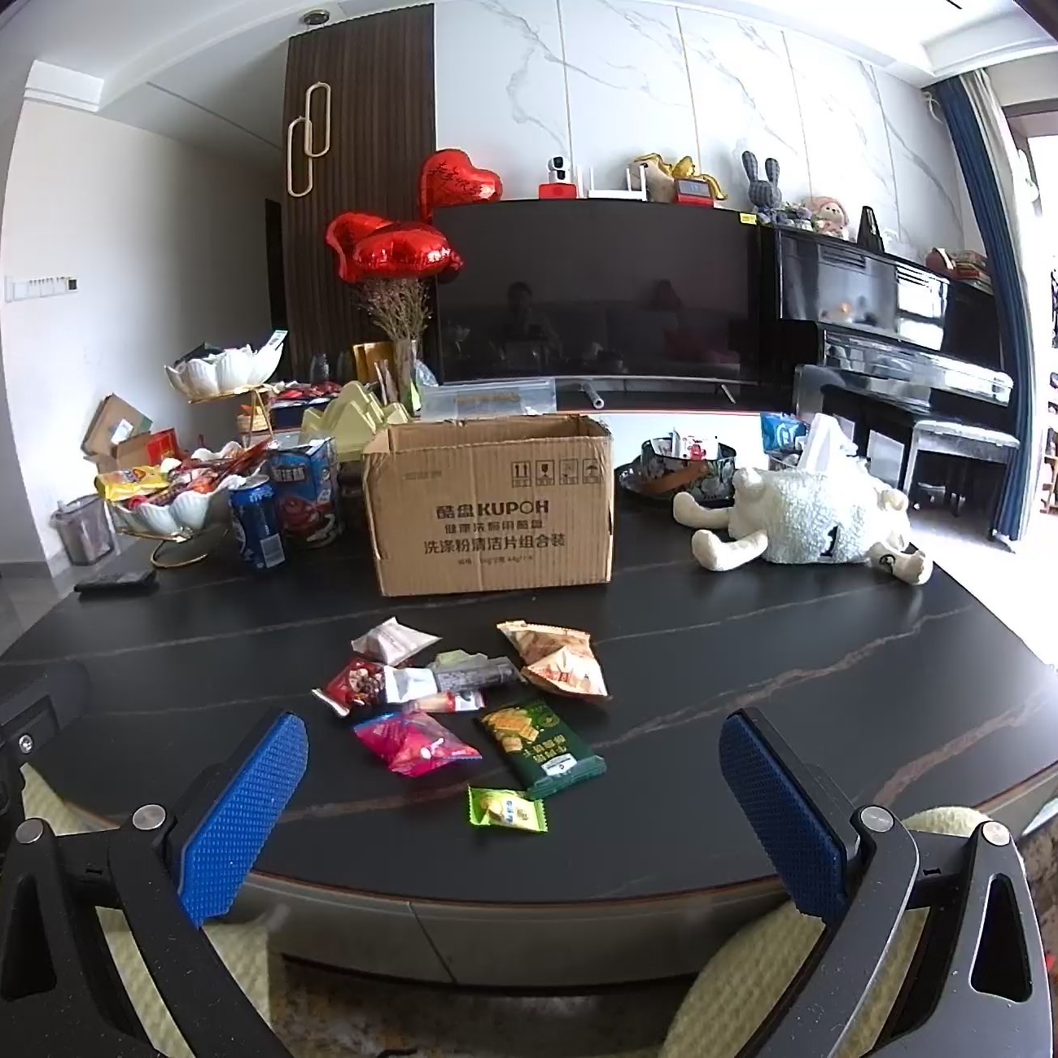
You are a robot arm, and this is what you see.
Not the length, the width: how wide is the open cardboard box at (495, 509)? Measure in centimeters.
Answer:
23.5 centimeters
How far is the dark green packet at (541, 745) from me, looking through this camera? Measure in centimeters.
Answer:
30.8 centimeters
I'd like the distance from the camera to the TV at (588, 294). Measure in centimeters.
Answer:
165.5 centimeters
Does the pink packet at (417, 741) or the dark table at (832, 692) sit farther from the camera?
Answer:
The dark table
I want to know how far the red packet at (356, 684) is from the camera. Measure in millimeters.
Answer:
365 millimeters
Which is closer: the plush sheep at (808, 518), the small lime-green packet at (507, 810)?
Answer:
The small lime-green packet
